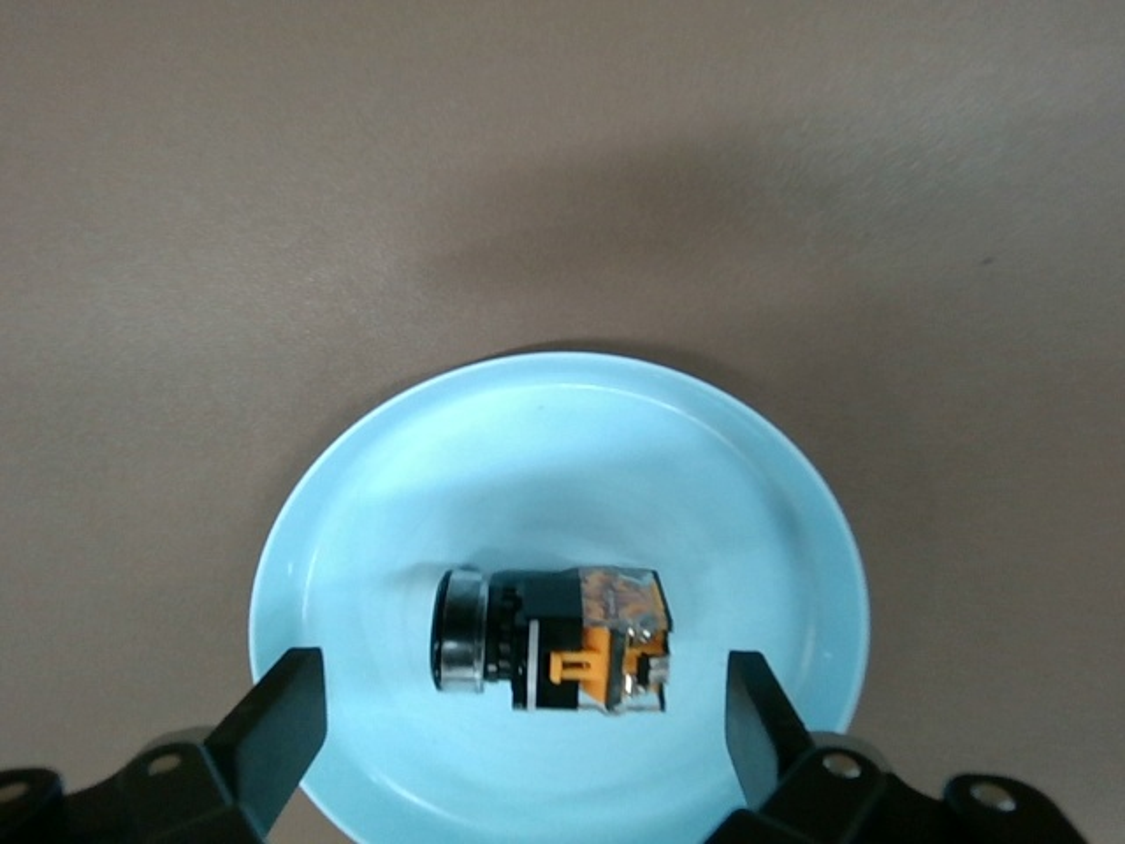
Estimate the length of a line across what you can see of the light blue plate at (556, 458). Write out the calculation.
Real span ≈ 18.1 cm
Edges: (254, 598), (865, 598)
Apparent span = 865 - 254 = 611 px
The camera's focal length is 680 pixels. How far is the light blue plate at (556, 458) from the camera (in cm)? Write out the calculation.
Distance = focal length * real span / apparent span = 680 * 18.1 / 611 = 20.1 cm
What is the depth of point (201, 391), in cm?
20.1
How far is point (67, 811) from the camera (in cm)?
10.0
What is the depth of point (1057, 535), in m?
0.223
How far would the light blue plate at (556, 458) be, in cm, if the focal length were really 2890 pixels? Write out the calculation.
Distance = focal length * real span / apparent span = 2890 * 18.1 / 611 = 85.6 cm
